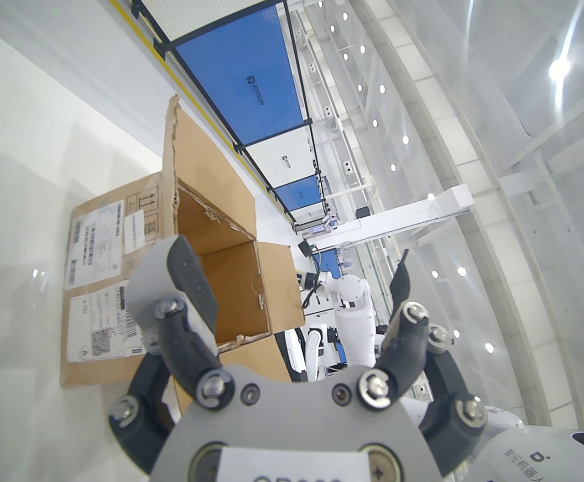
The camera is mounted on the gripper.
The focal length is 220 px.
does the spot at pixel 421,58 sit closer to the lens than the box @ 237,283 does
no

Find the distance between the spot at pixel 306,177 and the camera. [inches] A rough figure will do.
165

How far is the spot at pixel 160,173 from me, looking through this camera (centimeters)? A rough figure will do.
27

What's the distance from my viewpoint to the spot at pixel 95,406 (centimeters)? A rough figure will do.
25

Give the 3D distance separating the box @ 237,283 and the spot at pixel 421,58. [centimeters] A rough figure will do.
695

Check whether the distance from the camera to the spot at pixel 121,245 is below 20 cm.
no

